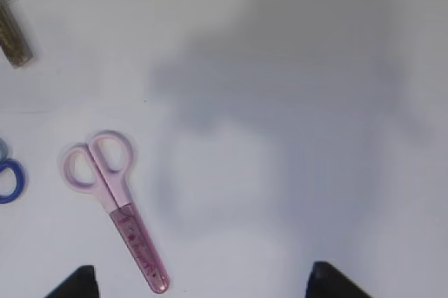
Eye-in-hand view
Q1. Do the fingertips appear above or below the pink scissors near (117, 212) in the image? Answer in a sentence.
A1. In the image, the fingertips are below the pink scissors near (117, 212).

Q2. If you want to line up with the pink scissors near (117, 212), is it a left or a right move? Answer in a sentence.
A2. Relative to the end effector, the pink scissors near (117, 212) falls on the left.

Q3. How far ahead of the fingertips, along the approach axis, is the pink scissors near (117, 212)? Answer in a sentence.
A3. Counting only the direction the gripper points, the pink scissors near (117, 212) is ahead of the jaw tips by 0.173 m.

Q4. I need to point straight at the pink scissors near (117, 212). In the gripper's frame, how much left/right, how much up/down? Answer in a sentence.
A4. In the gripper's frame, pointing the fingers straight at the pink scissors near (117, 212) calls for a shift of 0.057 m to the left and 0.071 m down.

